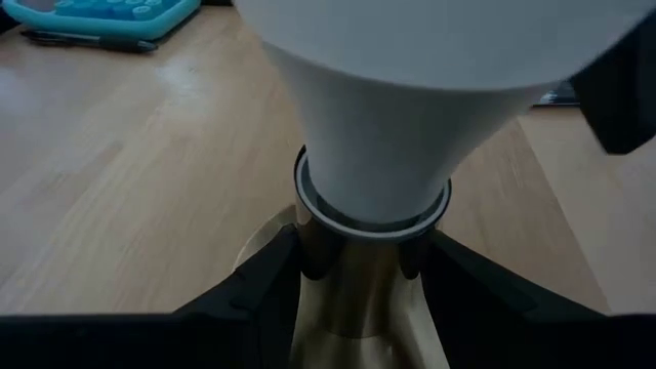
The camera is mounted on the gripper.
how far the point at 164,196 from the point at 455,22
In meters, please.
Looks like 0.182 m.

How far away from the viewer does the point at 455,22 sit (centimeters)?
About 4.3 cm.

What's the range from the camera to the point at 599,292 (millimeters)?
151 mm.

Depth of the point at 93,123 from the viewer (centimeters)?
Depth: 23.1 cm.

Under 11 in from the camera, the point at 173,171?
Yes

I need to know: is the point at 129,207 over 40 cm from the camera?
No

